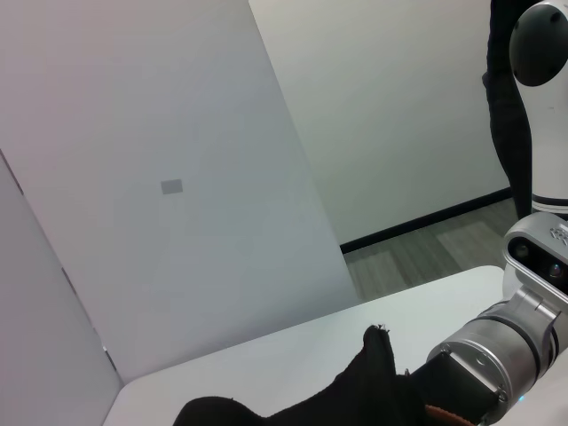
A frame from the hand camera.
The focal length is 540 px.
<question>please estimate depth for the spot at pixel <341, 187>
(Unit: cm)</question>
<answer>255.3 cm</answer>
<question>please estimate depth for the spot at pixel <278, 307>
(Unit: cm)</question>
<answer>85.4 cm</answer>
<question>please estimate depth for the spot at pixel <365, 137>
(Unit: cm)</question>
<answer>248.2 cm</answer>
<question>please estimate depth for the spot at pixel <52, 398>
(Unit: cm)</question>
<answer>68.6 cm</answer>
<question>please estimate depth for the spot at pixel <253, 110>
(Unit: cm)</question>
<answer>77.2 cm</answer>
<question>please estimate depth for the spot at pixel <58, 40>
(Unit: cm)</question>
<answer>73.2 cm</answer>
